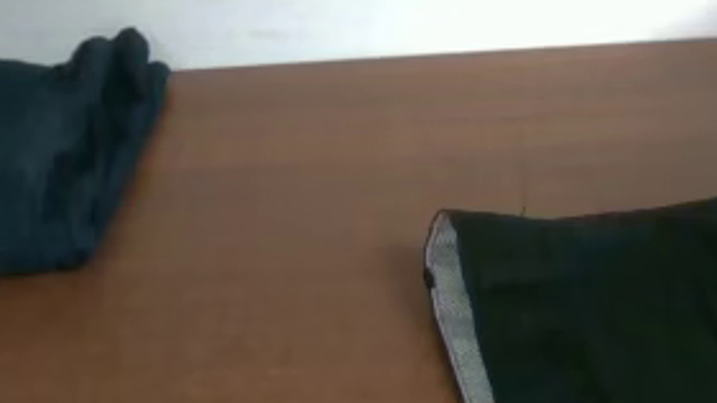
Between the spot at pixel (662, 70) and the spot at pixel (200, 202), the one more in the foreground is the spot at pixel (200, 202).
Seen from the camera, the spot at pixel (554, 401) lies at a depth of 322 mm.
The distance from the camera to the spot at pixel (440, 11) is 609 mm.
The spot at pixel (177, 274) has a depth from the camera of 416 mm.
